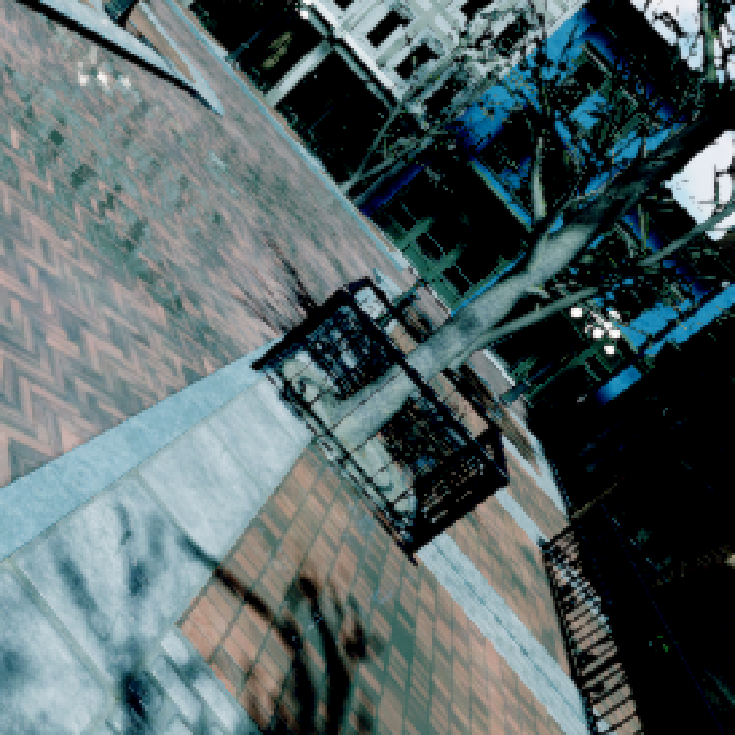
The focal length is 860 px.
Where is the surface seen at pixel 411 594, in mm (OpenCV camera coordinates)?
(288, 1694, 6734)

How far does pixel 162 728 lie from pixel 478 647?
4.41m

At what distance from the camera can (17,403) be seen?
13.4 feet

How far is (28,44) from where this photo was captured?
886 centimetres

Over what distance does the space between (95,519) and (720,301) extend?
2939 cm

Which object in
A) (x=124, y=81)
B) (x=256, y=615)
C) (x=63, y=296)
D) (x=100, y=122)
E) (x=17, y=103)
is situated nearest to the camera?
(x=256, y=615)

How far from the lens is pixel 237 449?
18.6ft

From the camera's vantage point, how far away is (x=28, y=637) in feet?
9.57

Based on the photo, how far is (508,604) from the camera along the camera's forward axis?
9009 millimetres

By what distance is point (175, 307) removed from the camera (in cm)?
704

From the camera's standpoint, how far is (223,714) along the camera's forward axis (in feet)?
11.8

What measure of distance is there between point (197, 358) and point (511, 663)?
12.1ft

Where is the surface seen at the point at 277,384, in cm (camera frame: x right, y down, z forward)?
(-82, 13, 744)

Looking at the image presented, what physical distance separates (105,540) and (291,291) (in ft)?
26.1

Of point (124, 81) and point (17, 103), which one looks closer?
point (17, 103)

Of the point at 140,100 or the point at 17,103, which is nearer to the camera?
the point at 17,103

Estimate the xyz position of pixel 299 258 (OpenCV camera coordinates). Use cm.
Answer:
(-117, -179, 1373)

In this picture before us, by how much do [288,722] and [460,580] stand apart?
13.7 feet

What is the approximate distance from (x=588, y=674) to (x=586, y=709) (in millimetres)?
431

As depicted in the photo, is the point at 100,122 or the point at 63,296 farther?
the point at 100,122

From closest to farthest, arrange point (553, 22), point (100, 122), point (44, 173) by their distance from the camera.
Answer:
1. point (44, 173)
2. point (100, 122)
3. point (553, 22)

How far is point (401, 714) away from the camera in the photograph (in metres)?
5.13

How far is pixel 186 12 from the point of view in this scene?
96.4 feet
